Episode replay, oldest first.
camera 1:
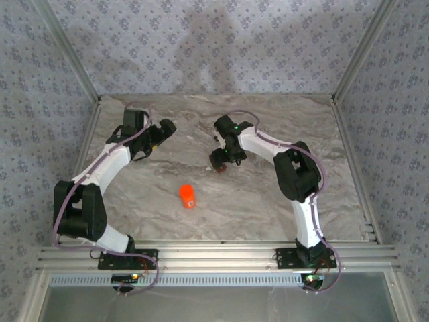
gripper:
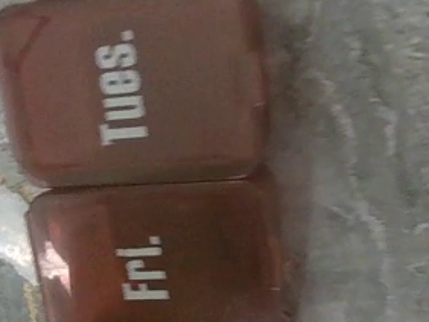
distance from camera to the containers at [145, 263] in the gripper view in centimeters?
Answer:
Roughly 9.6 cm.
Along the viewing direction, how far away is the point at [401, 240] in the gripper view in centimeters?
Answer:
10.7 cm from the camera.
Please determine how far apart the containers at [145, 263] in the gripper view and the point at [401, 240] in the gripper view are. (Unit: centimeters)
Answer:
Around 4.7 cm, point to point.
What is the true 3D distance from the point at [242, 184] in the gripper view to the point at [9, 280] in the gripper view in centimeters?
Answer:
I get 6.7 cm.
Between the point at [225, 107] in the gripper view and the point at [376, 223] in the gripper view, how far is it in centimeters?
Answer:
It's about 4.0 cm.
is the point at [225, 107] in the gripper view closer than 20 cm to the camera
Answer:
yes
